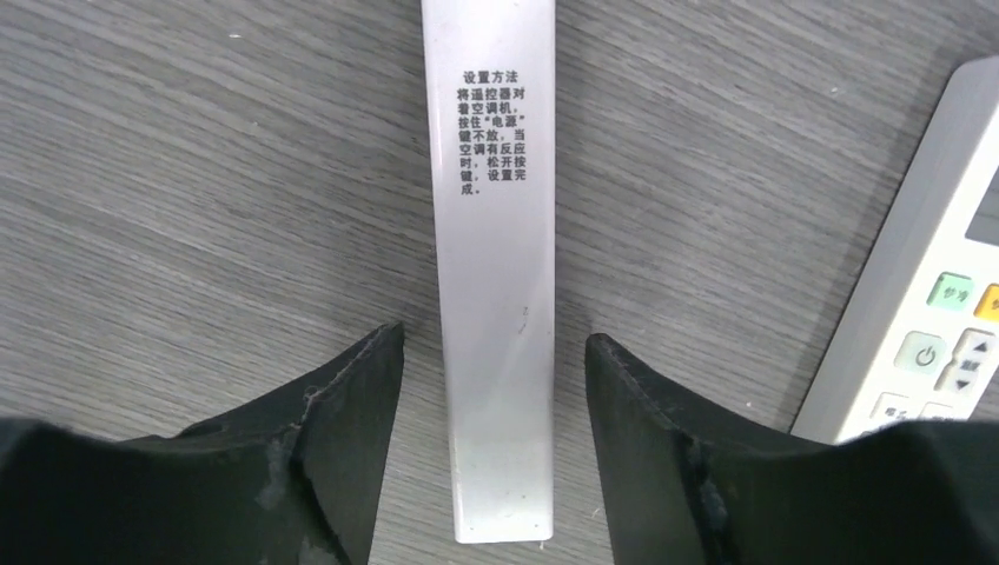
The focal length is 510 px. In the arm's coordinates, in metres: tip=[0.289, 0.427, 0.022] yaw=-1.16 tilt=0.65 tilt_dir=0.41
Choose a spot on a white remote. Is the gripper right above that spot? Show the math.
White remote: pixel (910, 361)
Going straight down, the gripper lands at: (491, 341)
Offset right in the picture ≈ 0.116 m
Offset up in the picture ≈ -0.001 m
Picture right, in the arm's axes = (cos(yaw), sin(yaw)) = (cos(-1.16), sin(-1.16)) = (0.399, -0.917)
Picture up, in the arm's axes = (-sin(yaw), cos(yaw)) = (0.917, 0.399)
Move = offset right · picture right + offset up · picture up = 0.116 · (0.399, -0.917) + (-0.001) · (0.917, 0.399) = (0.045, -0.107) m
Target = tip + move = (0.289, 0.427) + (0.045, -0.107) = (0.334, 0.320) m
Distance to move = √(0.045² + (-0.107)²) = 0.116 m
Lined up (within 0.02 m)? 0.116 ≥ 0.02, so no
